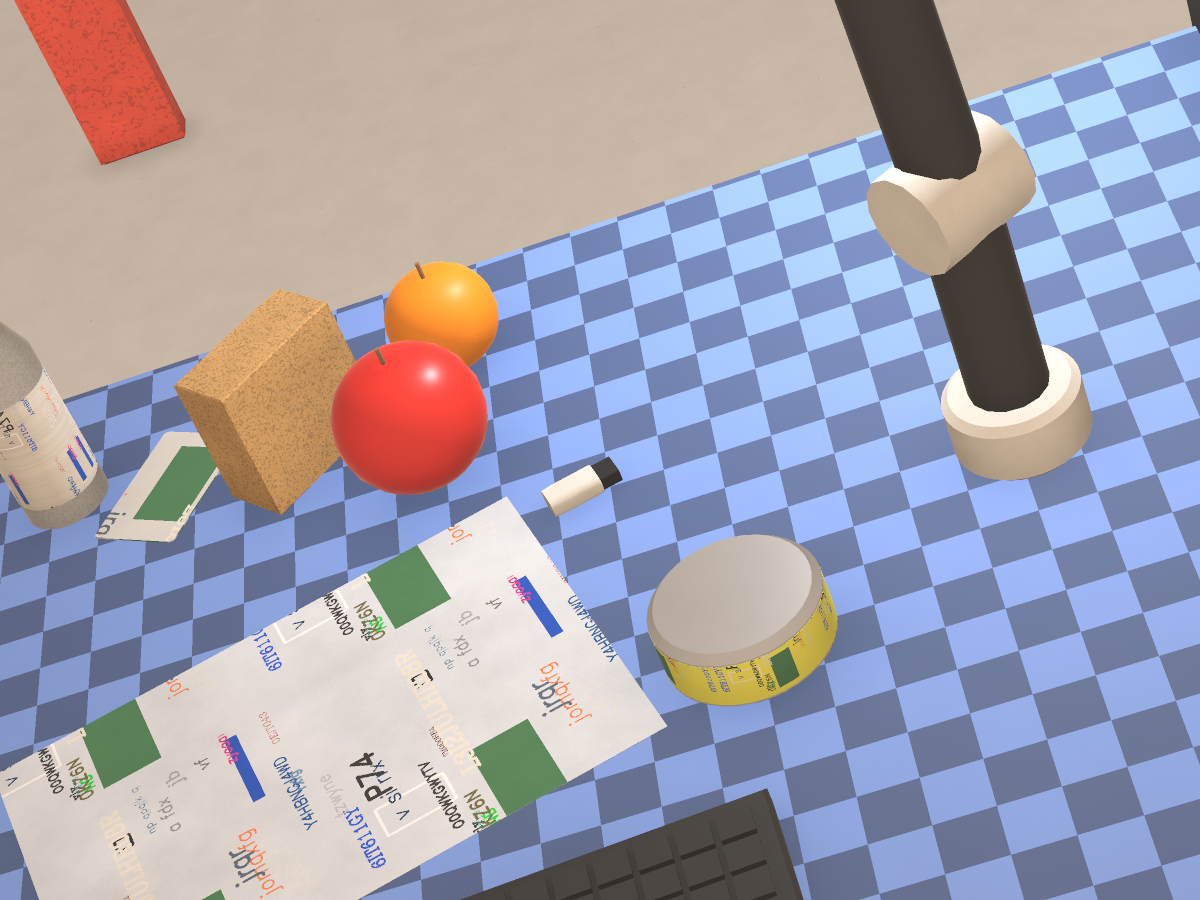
1. So which is further, the card @ 162,491 or the spot at pixel 350,851? Reply in plain English.
Comparing the spot at pixel 350,851 and the card @ 162,491, the more distant object is the card @ 162,491.
2. Work out how far the box @ 270,399 is from the camera's viewpoint. Use m. Reply in plain English.
The camera is separated from the box @ 270,399 by 1.50 m.
3. Compare the depth of the spot at pixel 511,337 and the spot at pixel 497,699. Which is farther? Reply in plain English.
In terms of distance to the camera, between the spot at pixel 511,337 and the spot at pixel 497,699 the larger belongs to the spot at pixel 511,337.
